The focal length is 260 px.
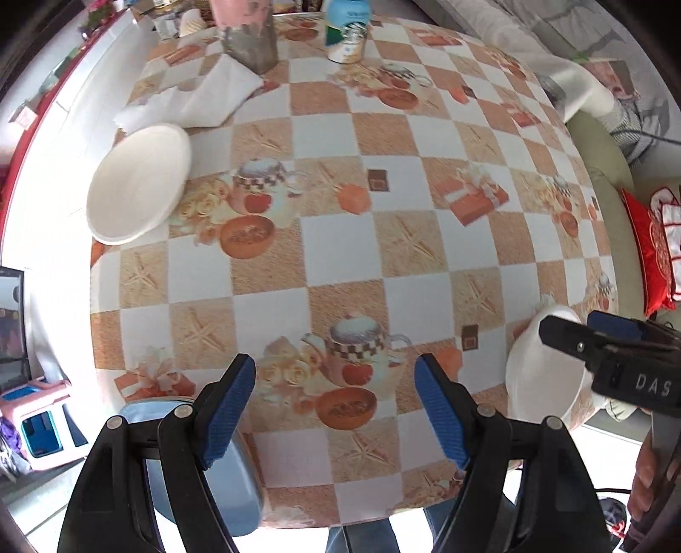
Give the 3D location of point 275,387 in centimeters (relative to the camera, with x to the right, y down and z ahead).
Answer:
(-5.5, 8.9, 22.2)

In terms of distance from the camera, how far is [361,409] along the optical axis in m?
0.225

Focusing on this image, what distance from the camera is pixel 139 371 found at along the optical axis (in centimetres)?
21.0

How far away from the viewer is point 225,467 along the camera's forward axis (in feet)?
0.629

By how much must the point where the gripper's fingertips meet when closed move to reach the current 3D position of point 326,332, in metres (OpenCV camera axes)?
(-0.008, 0.003, 0.100)

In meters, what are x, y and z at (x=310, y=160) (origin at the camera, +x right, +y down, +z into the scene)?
(-0.027, -0.135, 0.248)

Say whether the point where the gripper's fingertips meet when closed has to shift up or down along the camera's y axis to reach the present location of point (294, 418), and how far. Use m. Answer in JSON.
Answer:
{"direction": "down", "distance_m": 0.085}

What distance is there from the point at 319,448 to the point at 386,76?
18.33 inches

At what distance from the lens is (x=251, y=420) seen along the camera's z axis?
216 mm

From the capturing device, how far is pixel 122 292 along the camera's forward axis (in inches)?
8.52

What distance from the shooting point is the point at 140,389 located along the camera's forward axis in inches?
8.15

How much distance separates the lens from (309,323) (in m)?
0.231

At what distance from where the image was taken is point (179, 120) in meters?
0.219

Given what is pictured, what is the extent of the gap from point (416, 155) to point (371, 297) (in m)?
0.171

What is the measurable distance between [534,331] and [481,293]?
0.091m

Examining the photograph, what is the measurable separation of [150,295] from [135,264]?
41 mm

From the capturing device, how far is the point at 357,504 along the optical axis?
21.1cm

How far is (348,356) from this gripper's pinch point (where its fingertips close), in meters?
0.103

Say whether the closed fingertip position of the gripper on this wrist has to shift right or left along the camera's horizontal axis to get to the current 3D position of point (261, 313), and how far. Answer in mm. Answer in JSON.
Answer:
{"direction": "left", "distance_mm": 67}

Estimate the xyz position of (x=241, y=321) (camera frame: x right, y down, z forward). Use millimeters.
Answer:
(-86, 29, 226)

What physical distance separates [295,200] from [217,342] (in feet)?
0.504

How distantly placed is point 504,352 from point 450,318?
84 millimetres
